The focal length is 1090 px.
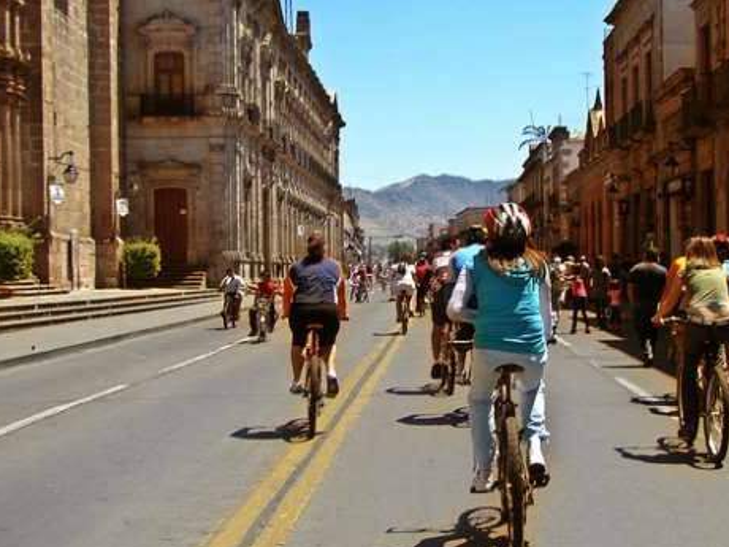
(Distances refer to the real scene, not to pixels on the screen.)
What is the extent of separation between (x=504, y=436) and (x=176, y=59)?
47.2 metres

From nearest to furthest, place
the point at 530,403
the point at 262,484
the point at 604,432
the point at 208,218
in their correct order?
the point at 530,403 < the point at 262,484 < the point at 604,432 < the point at 208,218

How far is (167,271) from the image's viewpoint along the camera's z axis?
49779 millimetres

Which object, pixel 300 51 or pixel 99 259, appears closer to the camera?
pixel 99 259

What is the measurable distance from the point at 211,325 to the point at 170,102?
76.2ft

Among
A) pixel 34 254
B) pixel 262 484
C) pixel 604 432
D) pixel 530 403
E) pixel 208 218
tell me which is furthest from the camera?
pixel 208 218

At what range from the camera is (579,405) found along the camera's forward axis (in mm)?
11855

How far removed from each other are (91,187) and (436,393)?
34.8 metres

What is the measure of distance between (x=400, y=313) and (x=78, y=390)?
12.2 metres

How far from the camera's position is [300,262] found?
9824 millimetres

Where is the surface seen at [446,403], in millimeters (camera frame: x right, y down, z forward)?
(901, 1433, 12035)

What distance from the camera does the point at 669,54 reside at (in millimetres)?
36593

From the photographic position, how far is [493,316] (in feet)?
18.2

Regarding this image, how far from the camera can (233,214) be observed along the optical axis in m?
50.5

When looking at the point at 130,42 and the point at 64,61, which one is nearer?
the point at 64,61

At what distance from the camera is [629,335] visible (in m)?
23.9

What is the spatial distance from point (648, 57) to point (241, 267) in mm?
21925

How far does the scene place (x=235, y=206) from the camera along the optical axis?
167 ft

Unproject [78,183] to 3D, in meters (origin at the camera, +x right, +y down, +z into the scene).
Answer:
(-10.21, -3.23, 39.66)

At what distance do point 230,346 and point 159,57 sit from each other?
31.9 m

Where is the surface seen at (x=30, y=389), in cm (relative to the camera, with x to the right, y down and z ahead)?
(-430, 149, 1433)

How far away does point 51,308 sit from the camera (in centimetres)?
2812

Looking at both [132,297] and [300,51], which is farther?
[300,51]
